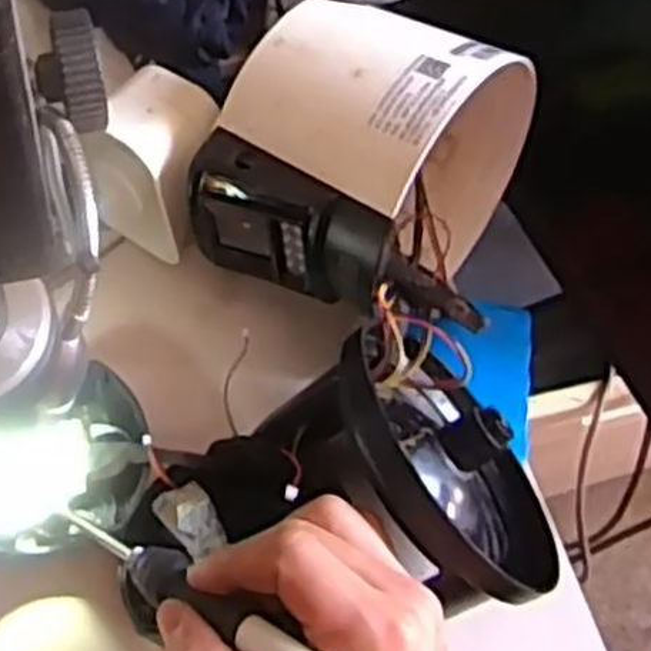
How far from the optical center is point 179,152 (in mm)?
459

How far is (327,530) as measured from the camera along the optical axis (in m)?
0.368

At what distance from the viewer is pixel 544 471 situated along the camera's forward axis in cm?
77.7

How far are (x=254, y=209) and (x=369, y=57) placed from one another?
8.7 centimetres

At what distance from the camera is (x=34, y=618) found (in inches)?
17.43

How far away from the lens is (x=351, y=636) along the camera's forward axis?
32.2 centimetres

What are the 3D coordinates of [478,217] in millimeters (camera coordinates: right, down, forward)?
(80, -60, 541)

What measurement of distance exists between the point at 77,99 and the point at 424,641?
0.224m

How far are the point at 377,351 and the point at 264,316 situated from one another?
0.290ft

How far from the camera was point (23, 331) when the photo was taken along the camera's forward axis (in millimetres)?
269

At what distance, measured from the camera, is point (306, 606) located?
0.327 metres

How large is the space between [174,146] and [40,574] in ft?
0.715

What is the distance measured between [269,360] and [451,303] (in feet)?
0.357

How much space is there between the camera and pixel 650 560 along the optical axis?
99.6 cm

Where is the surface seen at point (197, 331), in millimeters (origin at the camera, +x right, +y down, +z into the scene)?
(-72, 3, 524)

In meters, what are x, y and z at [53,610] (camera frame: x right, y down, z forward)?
(-0.130, 0.135, 0.446)

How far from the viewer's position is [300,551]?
0.331 metres

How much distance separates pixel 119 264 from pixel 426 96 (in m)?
0.206
